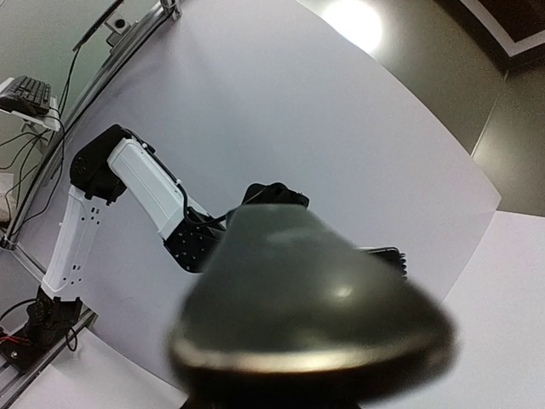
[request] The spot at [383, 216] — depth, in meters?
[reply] 0.670
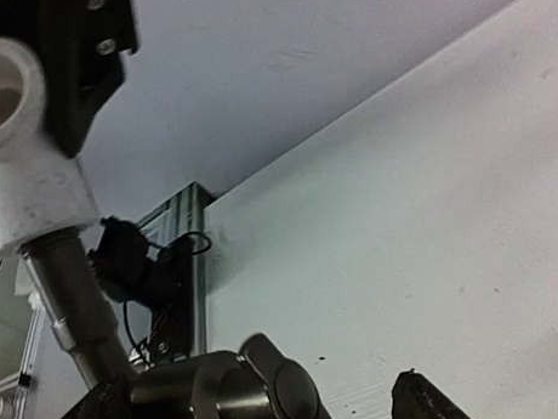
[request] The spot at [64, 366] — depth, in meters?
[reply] 0.666
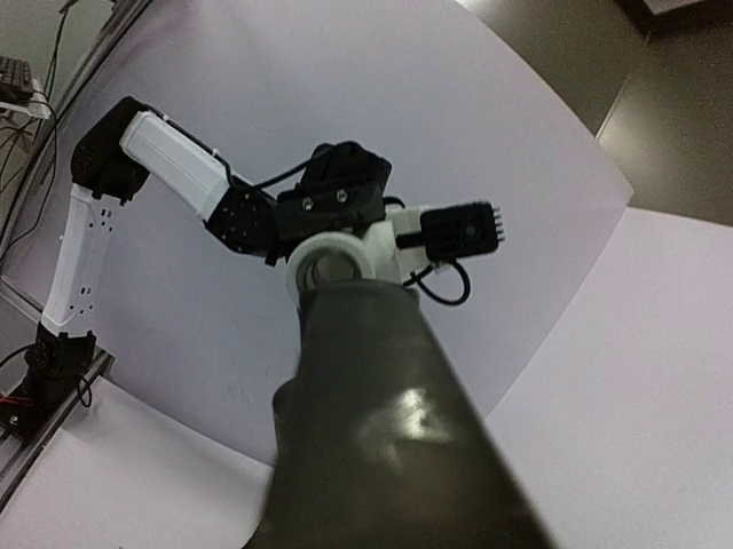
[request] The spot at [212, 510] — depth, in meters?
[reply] 0.524
